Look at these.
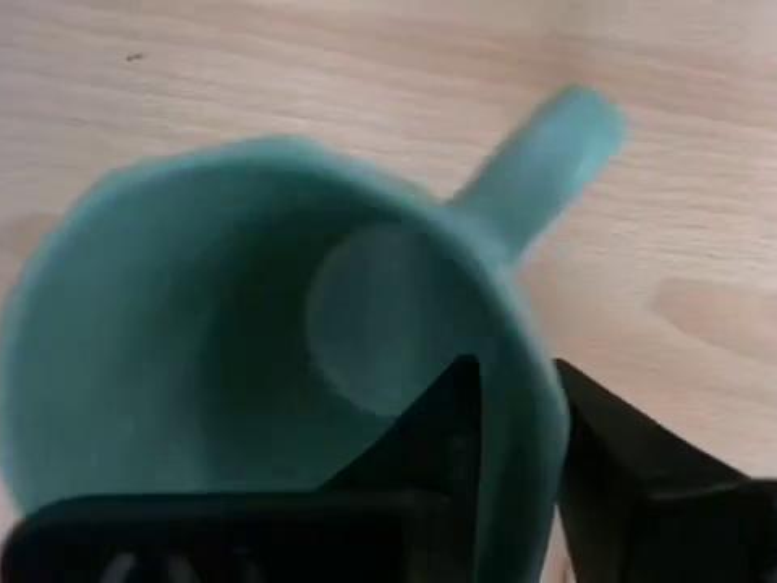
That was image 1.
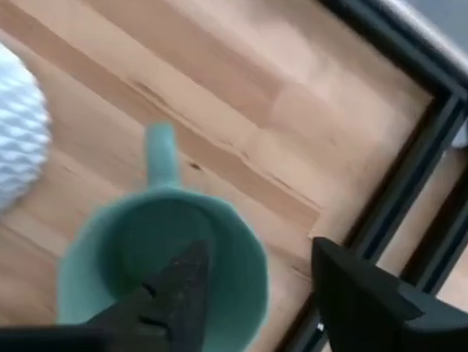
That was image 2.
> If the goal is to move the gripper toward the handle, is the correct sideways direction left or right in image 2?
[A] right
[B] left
B
